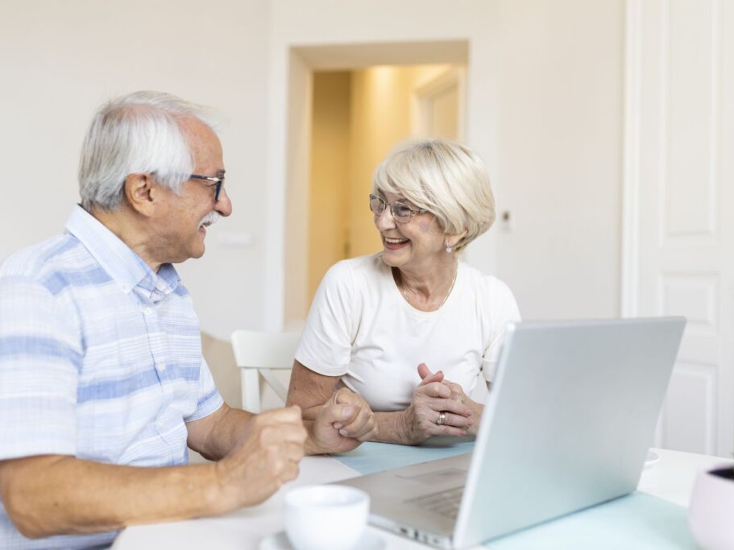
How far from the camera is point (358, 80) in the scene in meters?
7.86

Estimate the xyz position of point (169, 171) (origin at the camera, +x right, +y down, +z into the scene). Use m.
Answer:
(-0.31, -0.16, 1.09)

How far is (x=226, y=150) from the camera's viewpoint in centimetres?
438

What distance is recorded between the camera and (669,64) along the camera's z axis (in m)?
3.03

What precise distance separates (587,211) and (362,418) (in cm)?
267

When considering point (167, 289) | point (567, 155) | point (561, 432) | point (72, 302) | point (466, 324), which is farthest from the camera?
point (567, 155)

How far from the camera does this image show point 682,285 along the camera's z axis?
9.63 ft

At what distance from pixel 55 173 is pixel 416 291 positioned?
3400 millimetres

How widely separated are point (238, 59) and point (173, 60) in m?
0.40

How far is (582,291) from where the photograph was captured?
3.54 metres

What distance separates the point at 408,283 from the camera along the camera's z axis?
64.4 inches

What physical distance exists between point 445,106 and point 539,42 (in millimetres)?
1521

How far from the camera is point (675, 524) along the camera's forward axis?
856 mm

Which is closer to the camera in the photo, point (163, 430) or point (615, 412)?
point (615, 412)

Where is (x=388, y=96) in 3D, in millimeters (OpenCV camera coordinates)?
(198, -1630, 6415)

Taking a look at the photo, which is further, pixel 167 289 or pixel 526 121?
pixel 526 121

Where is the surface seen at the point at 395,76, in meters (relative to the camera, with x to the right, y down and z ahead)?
(0.25, -1.77, 6.30)

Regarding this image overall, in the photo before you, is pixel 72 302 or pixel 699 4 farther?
pixel 699 4

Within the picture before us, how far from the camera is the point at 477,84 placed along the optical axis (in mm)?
4200

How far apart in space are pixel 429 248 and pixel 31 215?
137 inches

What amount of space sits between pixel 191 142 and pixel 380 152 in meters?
5.37

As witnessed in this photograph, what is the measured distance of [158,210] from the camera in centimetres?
111

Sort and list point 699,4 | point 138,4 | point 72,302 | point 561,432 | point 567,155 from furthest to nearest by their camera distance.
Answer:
1. point 138,4
2. point 567,155
3. point 699,4
4. point 72,302
5. point 561,432
